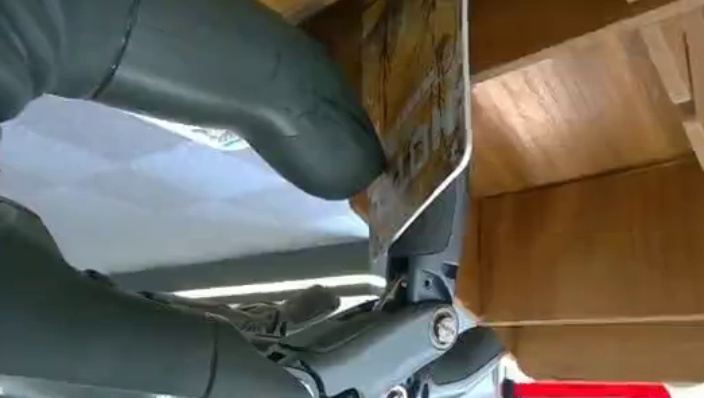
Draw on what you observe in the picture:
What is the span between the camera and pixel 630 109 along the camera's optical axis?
0.184 meters

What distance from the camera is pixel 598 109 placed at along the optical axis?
18.8 centimetres

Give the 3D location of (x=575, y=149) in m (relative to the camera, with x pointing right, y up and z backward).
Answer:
(0.082, 0.018, -0.206)

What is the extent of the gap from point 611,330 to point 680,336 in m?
0.024

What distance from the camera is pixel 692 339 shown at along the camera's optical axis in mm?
196

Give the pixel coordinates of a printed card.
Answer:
(420, 98)

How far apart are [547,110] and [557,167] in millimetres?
31

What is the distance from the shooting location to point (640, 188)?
20.2cm

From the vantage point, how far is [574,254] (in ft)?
0.693

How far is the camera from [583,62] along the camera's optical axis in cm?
17.4

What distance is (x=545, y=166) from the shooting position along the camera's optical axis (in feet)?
0.715

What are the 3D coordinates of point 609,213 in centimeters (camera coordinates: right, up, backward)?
(9.5, -0.5, -20.7)

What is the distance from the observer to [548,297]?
0.212 meters

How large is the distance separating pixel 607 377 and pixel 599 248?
1.97 inches
